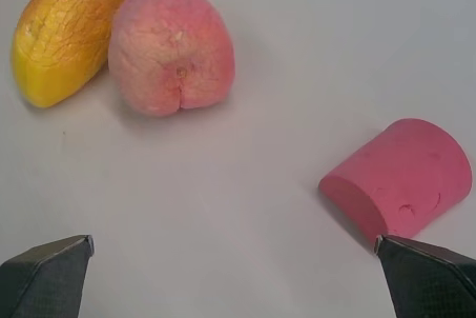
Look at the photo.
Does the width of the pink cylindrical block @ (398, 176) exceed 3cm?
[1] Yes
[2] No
[1]

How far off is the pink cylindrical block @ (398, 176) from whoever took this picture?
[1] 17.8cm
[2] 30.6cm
[1]

